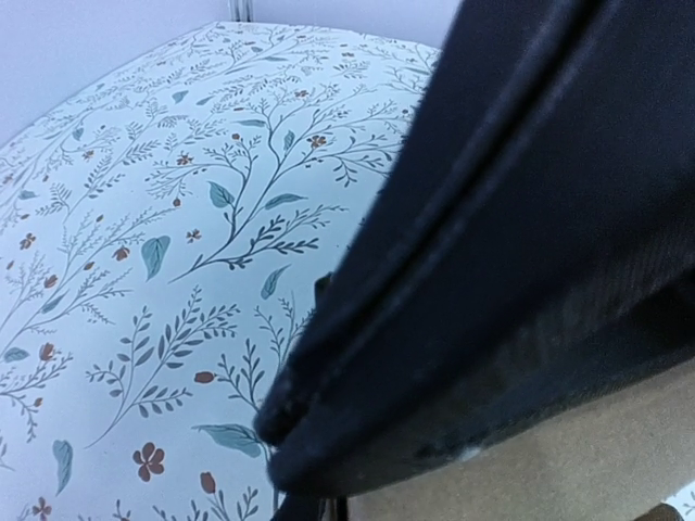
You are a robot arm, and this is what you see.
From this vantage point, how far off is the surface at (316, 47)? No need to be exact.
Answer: ~435 mm
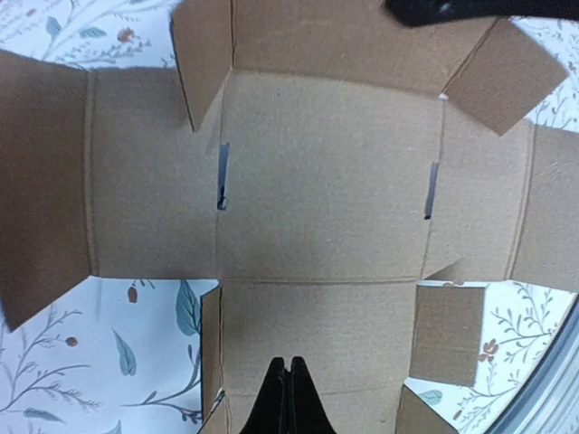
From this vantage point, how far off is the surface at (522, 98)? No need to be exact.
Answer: ~111 mm
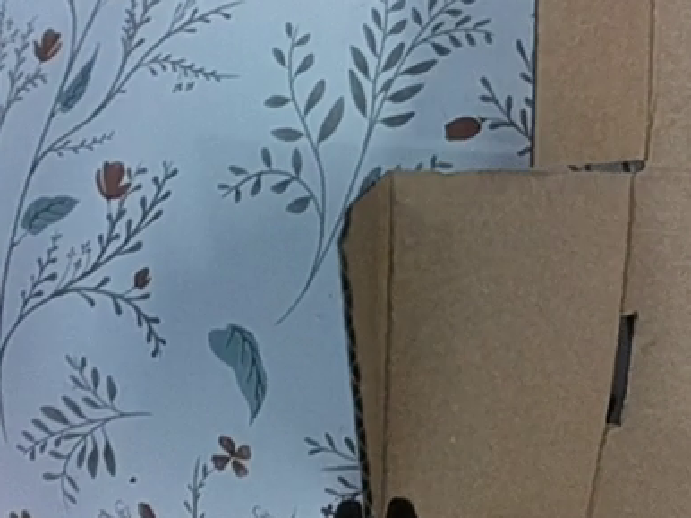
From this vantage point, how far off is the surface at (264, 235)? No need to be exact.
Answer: ~165 mm
